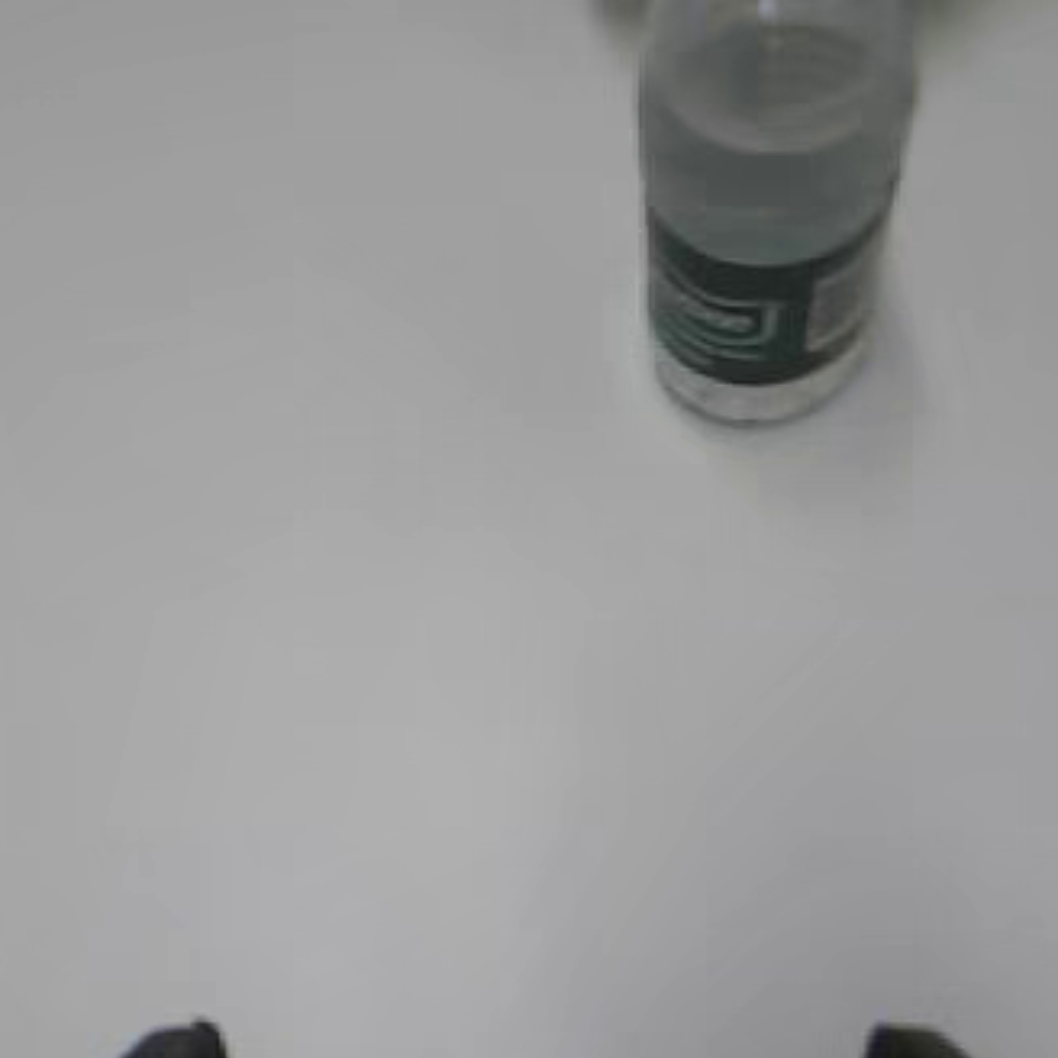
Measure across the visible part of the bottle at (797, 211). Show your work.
Physical size ≈ 5.2 cm
Edges: (646, 211), (888, 211)
Size in the image = 888 - 646 = 242 px
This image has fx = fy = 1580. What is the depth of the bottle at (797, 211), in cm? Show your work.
Distance from the camera = focal length × physical size / size in the image = 1580 × 5.2 / 242 = 34.0 cm
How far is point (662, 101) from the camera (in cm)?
32.5
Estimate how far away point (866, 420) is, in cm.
41.5
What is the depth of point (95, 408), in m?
0.440
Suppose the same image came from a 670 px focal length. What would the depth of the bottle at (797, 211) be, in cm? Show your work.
Distance from the camera = focal length × physical size / size in the image = 670 × 5.2 / 242 = 14.4 cm
